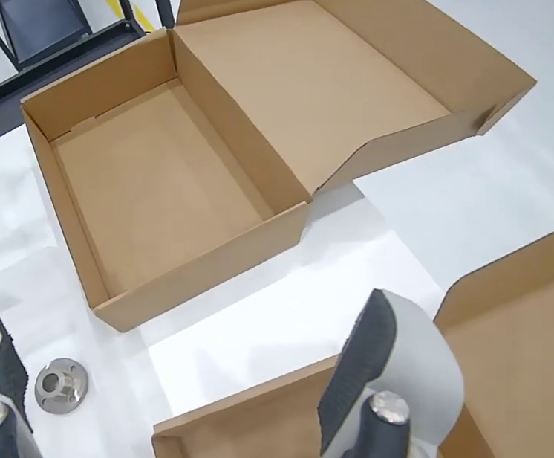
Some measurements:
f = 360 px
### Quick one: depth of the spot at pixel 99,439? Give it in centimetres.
Its depth is about 28.5 cm.

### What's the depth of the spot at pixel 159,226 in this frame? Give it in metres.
Maybe 0.397 m.

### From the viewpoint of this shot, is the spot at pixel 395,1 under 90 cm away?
Yes

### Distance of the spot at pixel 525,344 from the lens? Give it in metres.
Roughly 0.253 m from the viewpoint.

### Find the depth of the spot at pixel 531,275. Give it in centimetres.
The camera is 25.3 cm from the spot at pixel 531,275.

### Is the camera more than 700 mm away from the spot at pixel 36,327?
No

